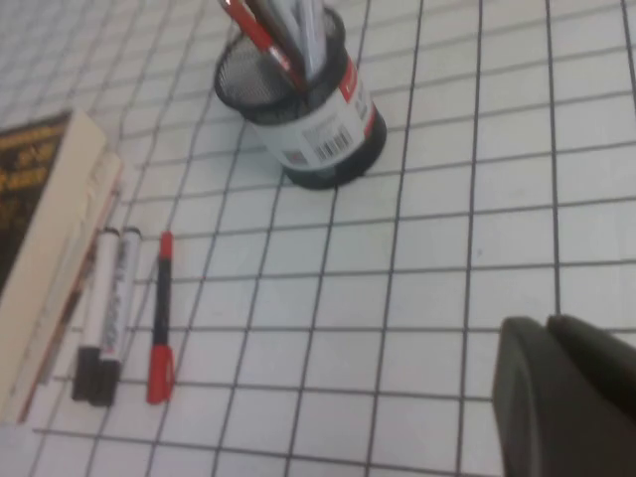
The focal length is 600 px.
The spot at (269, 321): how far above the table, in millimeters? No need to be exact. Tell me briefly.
It's 0 mm up.

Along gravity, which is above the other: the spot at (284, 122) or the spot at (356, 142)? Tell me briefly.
It's the spot at (284, 122).

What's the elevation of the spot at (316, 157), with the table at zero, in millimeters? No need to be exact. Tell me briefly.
It's 37 mm up.

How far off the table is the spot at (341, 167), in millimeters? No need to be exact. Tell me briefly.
Its height is 18 mm.

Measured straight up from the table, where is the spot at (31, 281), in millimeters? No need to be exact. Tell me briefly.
It's 42 mm up.

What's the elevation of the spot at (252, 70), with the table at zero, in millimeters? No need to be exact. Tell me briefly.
It's 78 mm up.

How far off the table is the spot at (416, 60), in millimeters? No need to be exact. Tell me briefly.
It's 0 mm up.

